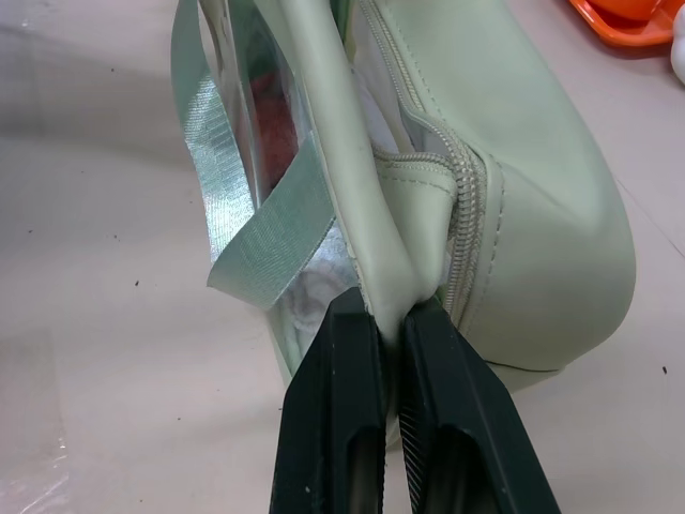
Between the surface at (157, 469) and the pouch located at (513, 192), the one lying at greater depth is the surface at (157, 469).
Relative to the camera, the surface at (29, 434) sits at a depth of nineteen centimetres.
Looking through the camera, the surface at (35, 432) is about nineteen centimetres away.
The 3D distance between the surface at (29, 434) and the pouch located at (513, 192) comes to twenty-three centimetres.
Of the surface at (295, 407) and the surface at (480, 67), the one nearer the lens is the surface at (295, 407).
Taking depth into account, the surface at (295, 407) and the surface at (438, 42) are eleven centimetres apart.
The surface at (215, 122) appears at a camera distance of nineteen centimetres.
